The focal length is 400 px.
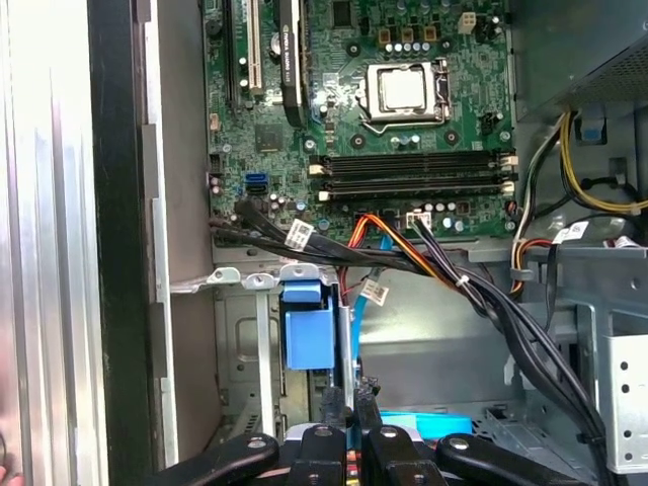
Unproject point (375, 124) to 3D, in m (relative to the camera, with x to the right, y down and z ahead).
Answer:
(0.041, -0.099, 0.322)

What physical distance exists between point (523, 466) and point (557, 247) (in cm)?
19.8

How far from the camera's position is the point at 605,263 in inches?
8.76

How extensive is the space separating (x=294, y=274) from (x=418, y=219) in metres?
0.15

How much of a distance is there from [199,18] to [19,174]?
201mm

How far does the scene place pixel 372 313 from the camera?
340 mm

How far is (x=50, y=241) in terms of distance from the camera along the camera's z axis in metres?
0.34

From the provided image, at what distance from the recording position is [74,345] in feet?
1.10

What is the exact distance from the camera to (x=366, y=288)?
0.930 ft

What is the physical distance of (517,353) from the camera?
225 millimetres

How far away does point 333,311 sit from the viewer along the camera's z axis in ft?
0.62

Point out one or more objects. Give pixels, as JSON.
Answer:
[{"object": "disk", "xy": [425, 423]}]

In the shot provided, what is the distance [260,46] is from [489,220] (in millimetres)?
232

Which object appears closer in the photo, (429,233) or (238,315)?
(429,233)

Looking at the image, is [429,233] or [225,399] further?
[225,399]

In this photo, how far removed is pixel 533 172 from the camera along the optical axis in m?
0.32

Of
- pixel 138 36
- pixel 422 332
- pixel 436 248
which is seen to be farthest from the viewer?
pixel 422 332

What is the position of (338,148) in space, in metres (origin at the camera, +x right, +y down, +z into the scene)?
(0.012, -0.080, 0.322)
